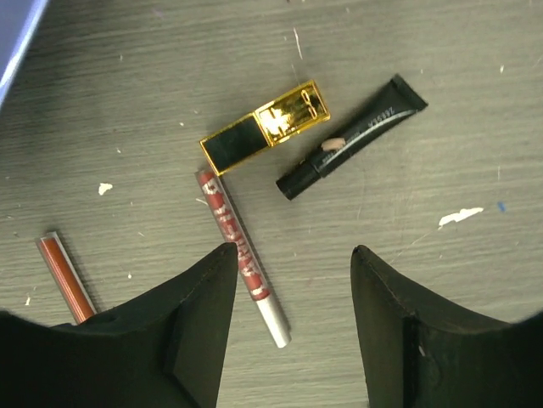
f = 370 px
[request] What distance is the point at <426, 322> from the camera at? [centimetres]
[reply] 6.7
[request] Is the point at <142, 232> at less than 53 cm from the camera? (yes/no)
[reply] yes
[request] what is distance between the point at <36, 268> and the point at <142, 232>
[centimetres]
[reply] 8.2
